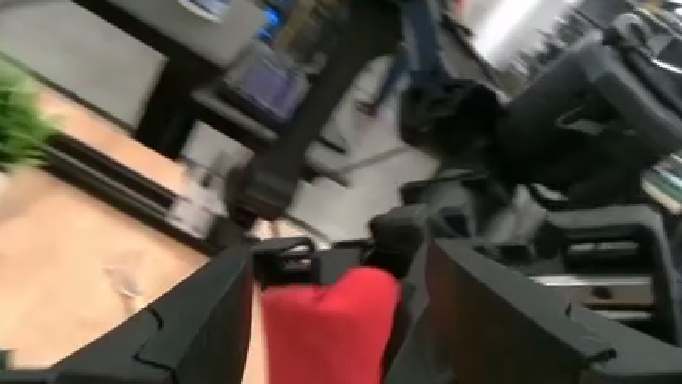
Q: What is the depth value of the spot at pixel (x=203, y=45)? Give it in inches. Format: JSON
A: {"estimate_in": 35}
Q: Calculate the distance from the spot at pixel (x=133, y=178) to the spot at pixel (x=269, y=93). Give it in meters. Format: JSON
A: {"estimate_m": 0.40}
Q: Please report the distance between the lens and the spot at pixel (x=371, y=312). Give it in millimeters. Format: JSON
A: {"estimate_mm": 150}
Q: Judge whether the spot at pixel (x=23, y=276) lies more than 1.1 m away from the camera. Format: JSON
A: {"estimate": false}
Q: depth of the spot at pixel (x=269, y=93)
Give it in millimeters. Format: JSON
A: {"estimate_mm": 1002}
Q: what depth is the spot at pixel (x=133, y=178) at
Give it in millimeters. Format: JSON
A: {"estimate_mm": 673}
